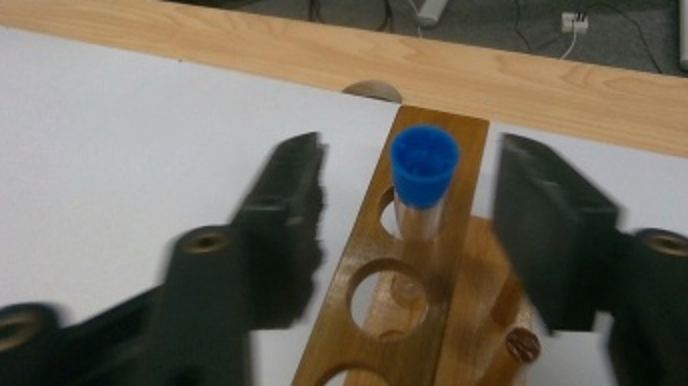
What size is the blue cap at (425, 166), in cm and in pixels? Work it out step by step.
Actual size ≈ 2.0 cm
Edge pixels: (425, 127), (425, 207)
Size in the image = 207 - 127 = 80 px
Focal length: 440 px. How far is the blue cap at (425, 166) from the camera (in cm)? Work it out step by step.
Distance from the camera = focal length * actual size / size in the image = 440 * 2.0 / 80 = 11.0 cm
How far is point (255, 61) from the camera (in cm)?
36.9
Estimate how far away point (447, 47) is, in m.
0.359
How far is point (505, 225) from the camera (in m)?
0.094
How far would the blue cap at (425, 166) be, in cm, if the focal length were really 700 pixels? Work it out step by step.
Distance from the camera = focal length * actual size / size in the image = 700 * 2.0 / 80 = 17.5 cm
